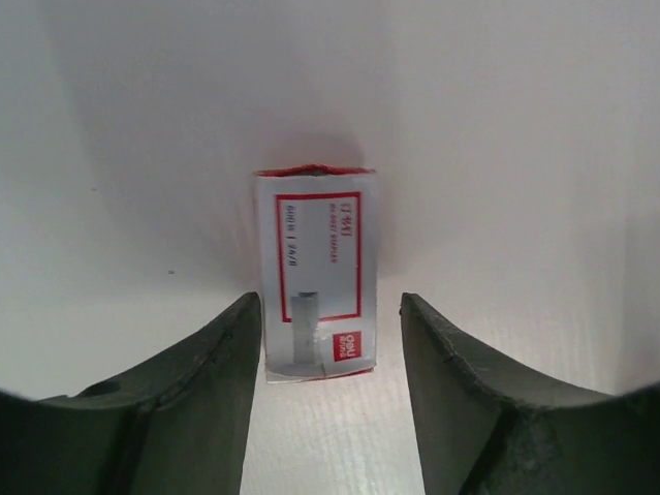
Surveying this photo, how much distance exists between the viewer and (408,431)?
183 mm

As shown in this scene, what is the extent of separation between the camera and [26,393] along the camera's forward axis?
160 mm

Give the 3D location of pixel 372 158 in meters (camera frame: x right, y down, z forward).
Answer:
(0.014, -0.029, 0.148)

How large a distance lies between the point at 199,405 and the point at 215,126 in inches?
3.57

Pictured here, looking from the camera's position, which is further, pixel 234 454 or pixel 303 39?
pixel 303 39

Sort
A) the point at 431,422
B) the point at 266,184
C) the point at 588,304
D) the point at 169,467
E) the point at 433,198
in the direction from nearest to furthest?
the point at 169,467
the point at 431,422
the point at 266,184
the point at 433,198
the point at 588,304

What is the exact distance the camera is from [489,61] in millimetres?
143

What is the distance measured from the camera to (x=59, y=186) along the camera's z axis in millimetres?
140

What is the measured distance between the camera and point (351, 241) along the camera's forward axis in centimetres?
13.6

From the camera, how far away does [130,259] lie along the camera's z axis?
0.149 meters

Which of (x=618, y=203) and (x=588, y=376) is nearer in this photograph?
(x=618, y=203)

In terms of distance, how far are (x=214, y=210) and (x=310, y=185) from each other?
0.036 metres

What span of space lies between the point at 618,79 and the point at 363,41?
89 millimetres

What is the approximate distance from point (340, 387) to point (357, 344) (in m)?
0.037

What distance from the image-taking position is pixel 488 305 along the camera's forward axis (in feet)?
0.556

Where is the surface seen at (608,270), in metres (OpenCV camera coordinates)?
(0.109, 0.009, 0.171)

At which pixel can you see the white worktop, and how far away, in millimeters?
(536, 205), 159 millimeters

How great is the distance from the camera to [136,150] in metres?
0.139
